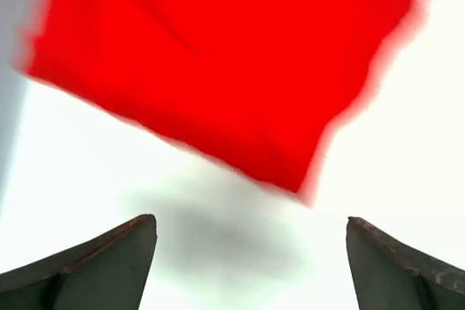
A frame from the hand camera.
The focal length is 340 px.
The side-to-side move that centers the gripper on the red cloth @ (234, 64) is 1.7 cm to the left.
Ignoring sideways offset, the red cloth is ahead of the fingertips along the gripper's axis by 16.0 cm.
